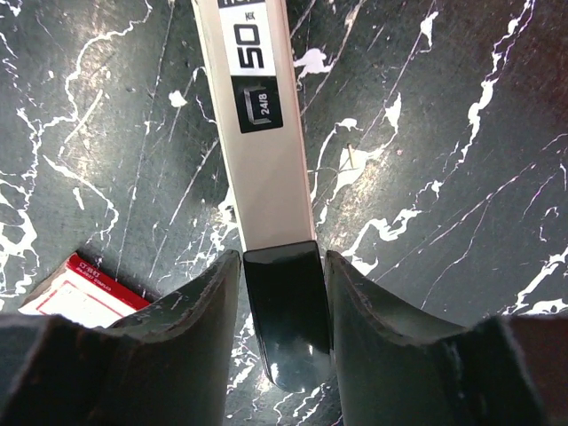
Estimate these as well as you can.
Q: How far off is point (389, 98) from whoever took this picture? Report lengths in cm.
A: Roughly 14.7 cm.
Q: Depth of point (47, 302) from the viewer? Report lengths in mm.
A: Around 168 mm.
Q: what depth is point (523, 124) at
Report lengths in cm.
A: 15.9 cm, roughly.
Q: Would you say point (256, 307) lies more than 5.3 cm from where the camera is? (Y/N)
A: Y
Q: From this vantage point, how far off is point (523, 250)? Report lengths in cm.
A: Point (523, 250) sits about 19.7 cm away.
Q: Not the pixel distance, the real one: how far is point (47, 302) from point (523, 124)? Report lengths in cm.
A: Just about 24.2 cm.
